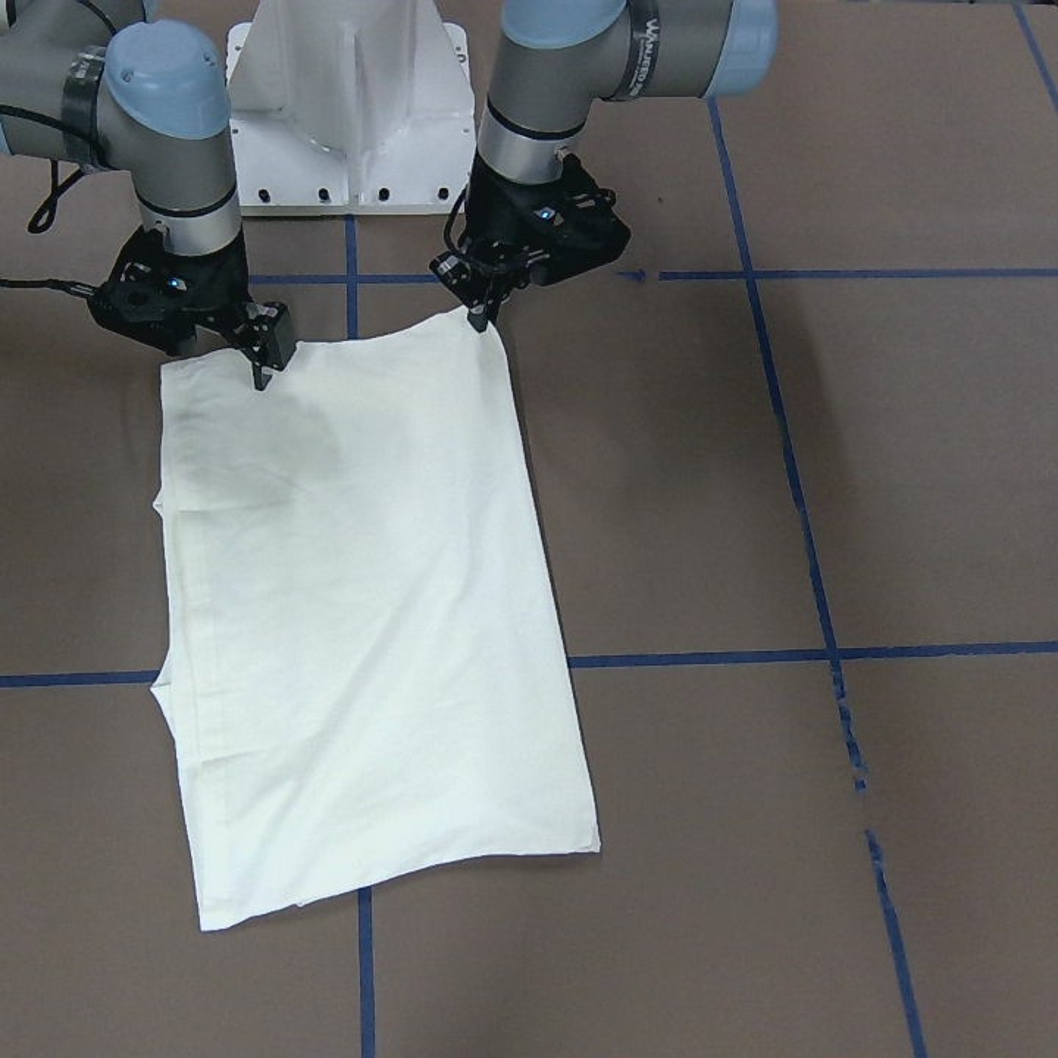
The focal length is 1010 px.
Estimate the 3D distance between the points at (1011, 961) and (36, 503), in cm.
86.1
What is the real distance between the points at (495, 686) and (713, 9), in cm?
51.5
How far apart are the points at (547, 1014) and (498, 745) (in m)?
0.194
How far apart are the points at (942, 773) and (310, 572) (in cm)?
54.0
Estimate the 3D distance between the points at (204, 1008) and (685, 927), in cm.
35.7
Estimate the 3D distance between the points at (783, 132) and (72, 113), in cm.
78.6
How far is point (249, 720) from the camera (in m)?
0.807
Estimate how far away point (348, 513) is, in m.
0.884
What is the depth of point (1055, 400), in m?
0.975
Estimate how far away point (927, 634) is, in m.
0.871
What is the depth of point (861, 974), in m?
0.749
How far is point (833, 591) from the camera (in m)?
0.883
